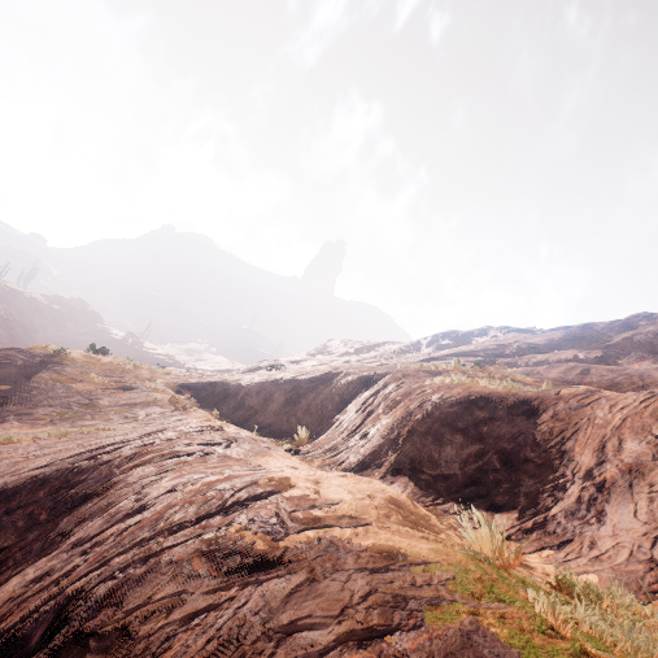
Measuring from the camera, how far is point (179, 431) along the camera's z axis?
647 centimetres

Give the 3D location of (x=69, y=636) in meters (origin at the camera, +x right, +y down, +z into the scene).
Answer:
(-1.55, 1.84, 2.46)

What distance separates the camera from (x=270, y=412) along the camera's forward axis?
618 inches

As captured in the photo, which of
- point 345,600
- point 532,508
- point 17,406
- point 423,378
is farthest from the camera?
point 17,406

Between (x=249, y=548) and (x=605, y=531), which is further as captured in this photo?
(x=605, y=531)

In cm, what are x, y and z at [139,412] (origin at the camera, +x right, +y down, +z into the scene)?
(-640, 282, 1380)

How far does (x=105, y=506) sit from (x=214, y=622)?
263cm

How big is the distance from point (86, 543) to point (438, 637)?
2.98m

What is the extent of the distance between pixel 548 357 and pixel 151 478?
23.6 m

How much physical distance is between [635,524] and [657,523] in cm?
22

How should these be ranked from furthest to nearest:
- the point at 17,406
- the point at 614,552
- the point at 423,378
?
the point at 17,406 → the point at 423,378 → the point at 614,552

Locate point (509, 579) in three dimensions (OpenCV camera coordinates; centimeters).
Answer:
(112, 157, 268)

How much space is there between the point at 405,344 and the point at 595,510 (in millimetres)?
42642

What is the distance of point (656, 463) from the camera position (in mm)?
5561

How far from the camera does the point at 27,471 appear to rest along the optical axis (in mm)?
5604

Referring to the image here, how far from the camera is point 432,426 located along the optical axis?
8.42 m

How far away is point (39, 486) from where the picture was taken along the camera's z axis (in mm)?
5190

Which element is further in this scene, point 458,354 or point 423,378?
point 458,354

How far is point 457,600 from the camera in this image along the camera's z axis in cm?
238

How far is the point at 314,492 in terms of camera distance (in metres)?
3.54

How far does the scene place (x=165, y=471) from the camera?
4.64 meters

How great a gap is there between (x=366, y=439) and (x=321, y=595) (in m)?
6.79

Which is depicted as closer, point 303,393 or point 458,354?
point 303,393
